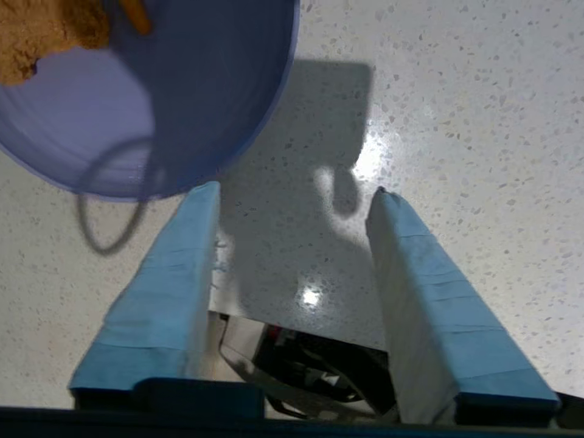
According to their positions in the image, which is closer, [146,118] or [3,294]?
[146,118]

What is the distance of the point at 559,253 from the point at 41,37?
0.315 metres

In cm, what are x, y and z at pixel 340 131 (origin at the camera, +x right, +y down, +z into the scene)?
(2.7, -5.0, 22.9)

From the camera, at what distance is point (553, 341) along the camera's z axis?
10.64 inches

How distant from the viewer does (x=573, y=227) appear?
0.242 m

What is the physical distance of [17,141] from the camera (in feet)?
0.709

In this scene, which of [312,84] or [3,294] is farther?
[3,294]

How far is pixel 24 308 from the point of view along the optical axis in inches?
10.96

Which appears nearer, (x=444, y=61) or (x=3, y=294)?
(x=444, y=61)

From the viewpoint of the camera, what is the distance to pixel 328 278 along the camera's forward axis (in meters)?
0.262

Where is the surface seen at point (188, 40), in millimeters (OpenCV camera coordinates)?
(-57, -97, 209)

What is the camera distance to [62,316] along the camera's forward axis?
0.911 feet

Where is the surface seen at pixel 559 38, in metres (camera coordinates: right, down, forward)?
(0.134, -0.091, 0.209)

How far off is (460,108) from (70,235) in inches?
10.00

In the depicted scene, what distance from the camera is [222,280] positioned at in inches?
10.47

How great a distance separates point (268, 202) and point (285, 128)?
4.7cm

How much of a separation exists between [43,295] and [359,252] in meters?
0.229

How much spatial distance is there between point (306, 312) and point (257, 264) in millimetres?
48

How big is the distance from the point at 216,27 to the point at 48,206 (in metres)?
0.160

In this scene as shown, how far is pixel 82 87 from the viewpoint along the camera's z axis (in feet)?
0.707

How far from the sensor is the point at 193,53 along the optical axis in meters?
0.211
